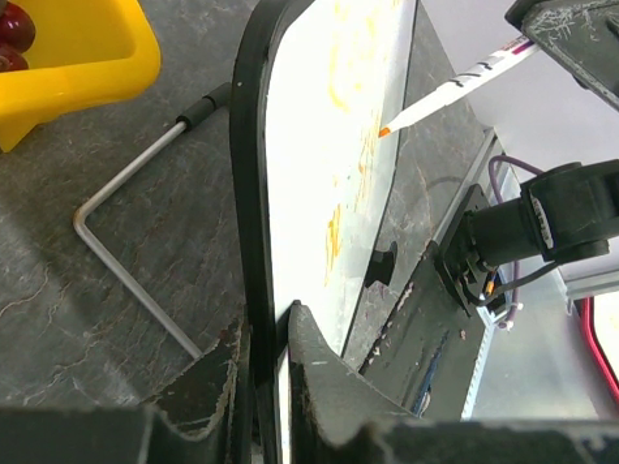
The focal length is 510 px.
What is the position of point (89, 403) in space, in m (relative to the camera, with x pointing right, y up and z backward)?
(-0.088, -0.068, -0.195)

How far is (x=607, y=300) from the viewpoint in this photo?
942 mm

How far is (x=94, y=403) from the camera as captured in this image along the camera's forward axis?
19.7 cm

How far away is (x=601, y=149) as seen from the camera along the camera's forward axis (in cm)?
75.5

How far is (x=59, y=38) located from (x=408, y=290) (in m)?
0.32

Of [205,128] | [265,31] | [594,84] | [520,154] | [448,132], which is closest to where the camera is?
[265,31]

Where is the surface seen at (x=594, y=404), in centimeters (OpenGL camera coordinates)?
(42.5, -25.9, -77.5)

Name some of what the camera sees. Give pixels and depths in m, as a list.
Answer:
- marker (463, 78): 0.253 m

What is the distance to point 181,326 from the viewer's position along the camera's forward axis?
24.2 cm

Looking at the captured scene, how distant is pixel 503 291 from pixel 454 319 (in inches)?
5.59

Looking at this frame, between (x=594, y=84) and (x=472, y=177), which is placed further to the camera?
(x=472, y=177)

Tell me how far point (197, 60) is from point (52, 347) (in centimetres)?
19.5

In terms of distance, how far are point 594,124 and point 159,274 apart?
2.330 feet

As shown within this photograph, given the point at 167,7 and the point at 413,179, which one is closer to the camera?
the point at 167,7

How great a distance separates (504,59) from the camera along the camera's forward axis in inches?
9.77

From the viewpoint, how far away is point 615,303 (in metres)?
0.99

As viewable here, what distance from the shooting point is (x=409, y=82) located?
592mm

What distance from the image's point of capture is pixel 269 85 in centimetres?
10.1
